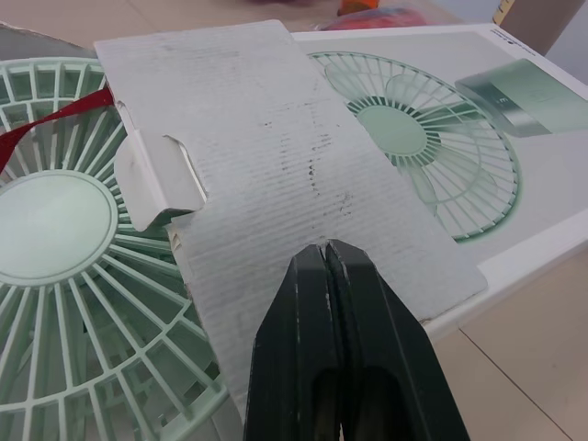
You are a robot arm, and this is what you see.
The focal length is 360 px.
Of the surface at x=536, y=350 and the surface at x=158, y=220, the camera is closer to the surface at x=158, y=220.
Seen from the camera, the surface at x=177, y=347 lies at a depth of 9.9 centimetres.
The surface at x=562, y=312 sits 22.1 centimetres from the camera.
The surface at x=385, y=113 lies at roughly 15.8 centimetres from the camera.
From the camera's viewpoint, the farther of the surface at x=527, y=70 and the surface at x=173, y=264 is the surface at x=527, y=70.
Measured in 3D, the distance from the surface at x=385, y=113 to the surface at x=158, y=220 is 10.8 centimetres.
